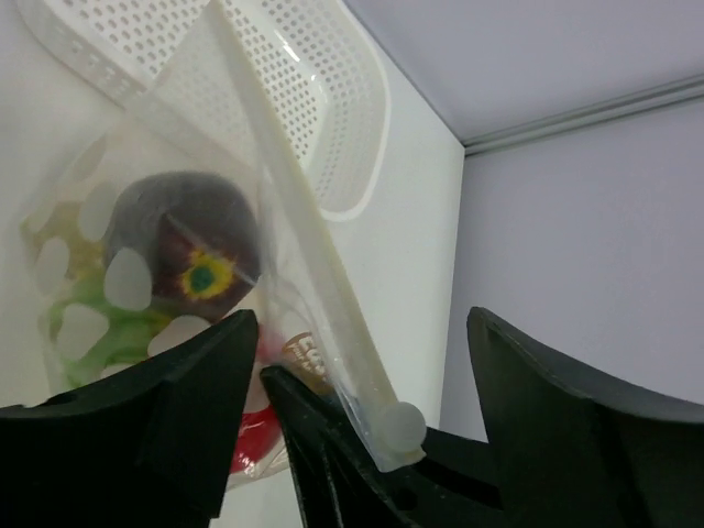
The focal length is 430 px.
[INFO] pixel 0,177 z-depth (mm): 291
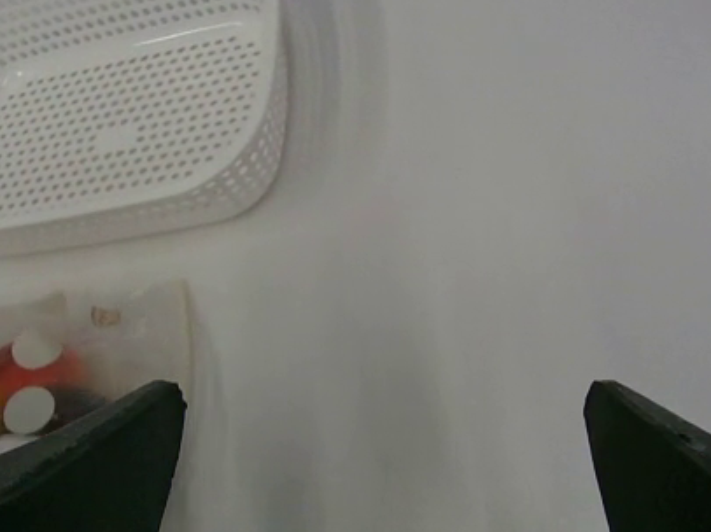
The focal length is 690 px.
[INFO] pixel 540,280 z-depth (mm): 436
